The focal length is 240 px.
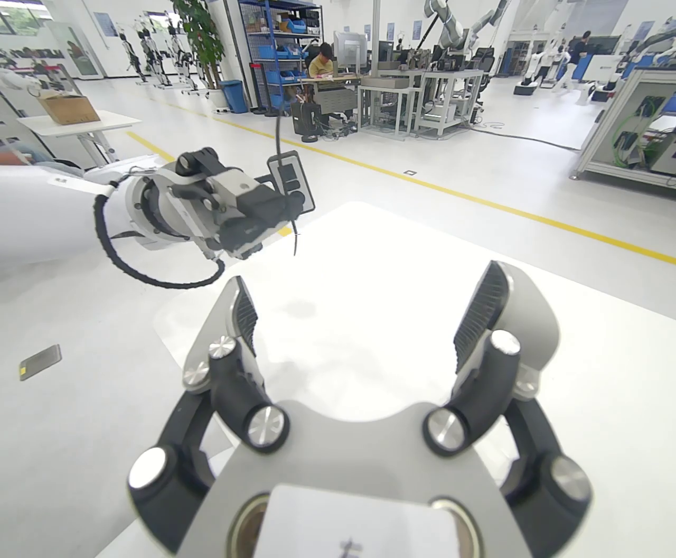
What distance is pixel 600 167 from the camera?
235.6 centimetres

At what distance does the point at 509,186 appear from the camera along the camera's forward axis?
2408 millimetres

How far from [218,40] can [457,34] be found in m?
4.056

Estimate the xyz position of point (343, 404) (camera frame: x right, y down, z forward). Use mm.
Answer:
(-21, 195, 320)

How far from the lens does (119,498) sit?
78.0cm

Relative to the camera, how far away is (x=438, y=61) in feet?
10.832

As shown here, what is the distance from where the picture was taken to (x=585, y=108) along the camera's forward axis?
451.4 cm

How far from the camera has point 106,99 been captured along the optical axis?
4.348 metres

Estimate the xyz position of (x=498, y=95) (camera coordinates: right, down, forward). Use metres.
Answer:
(3.209, -3.777, 5.381)

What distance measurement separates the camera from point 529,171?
2.685m

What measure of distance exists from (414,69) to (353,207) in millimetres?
4021

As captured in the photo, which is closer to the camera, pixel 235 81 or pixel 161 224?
pixel 161 224

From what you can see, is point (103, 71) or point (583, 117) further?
point (103, 71)

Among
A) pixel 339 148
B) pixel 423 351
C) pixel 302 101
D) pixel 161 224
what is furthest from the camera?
pixel 302 101

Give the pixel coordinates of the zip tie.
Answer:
(297,244)

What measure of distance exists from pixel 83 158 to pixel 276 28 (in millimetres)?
3748

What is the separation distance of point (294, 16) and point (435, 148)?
3449mm

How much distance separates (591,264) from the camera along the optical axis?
1.533 meters
